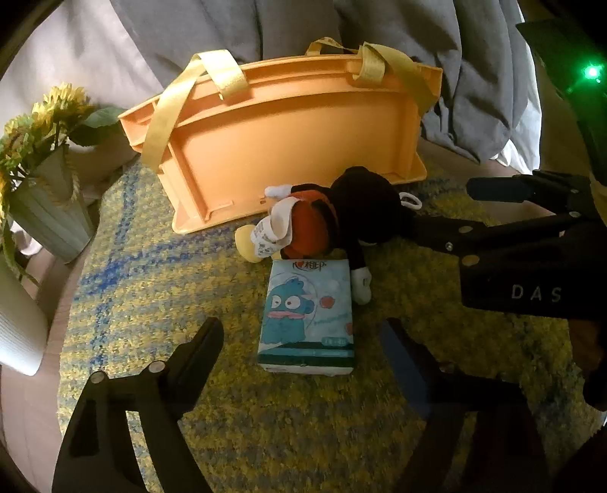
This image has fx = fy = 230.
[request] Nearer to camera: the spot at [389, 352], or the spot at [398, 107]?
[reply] the spot at [389, 352]
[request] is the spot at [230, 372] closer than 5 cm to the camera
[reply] no
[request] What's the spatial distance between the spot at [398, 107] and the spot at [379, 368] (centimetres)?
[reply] 21.5 cm
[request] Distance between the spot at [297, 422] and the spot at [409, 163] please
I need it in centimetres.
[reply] 25.9 cm
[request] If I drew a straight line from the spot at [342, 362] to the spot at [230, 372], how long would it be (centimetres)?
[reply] 7.4 cm
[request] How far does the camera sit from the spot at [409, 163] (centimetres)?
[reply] 22.3 cm
